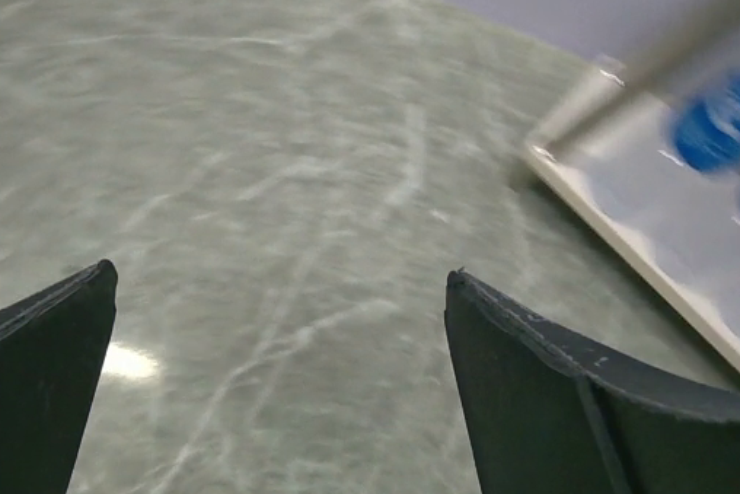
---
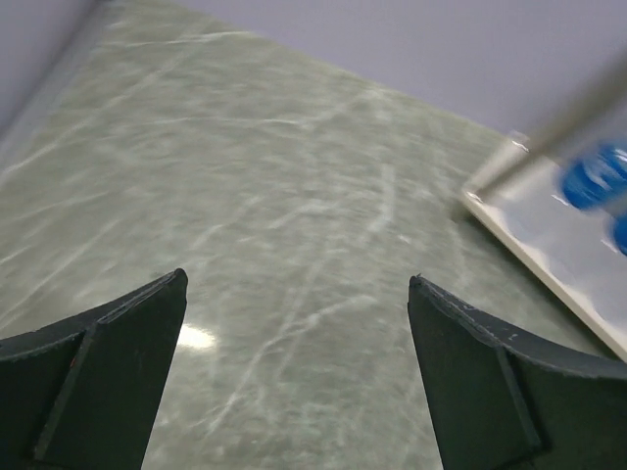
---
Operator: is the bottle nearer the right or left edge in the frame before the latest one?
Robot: right
